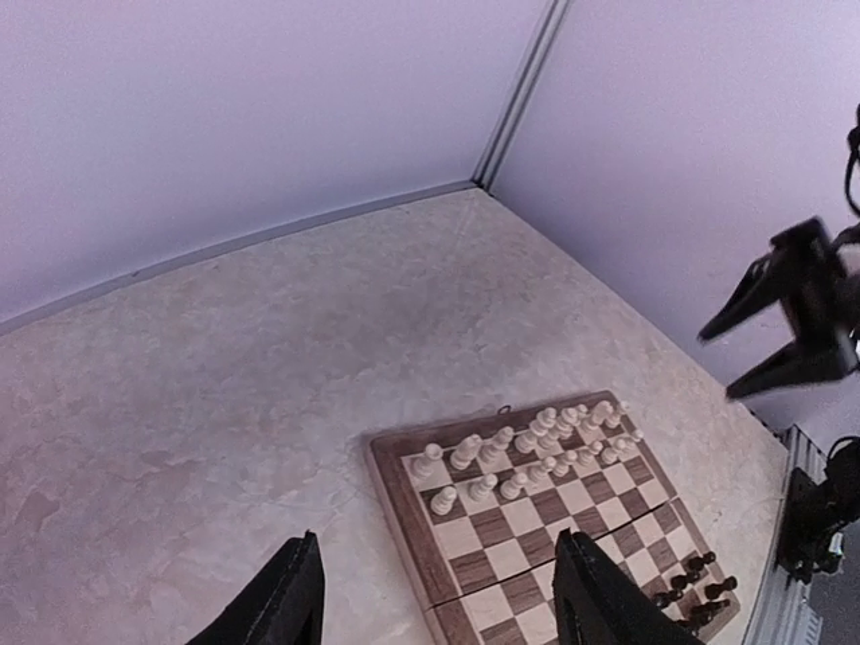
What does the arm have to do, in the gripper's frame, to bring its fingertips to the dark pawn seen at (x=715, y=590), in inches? 10 inches to the right / 11 inches down / 5 inches forward
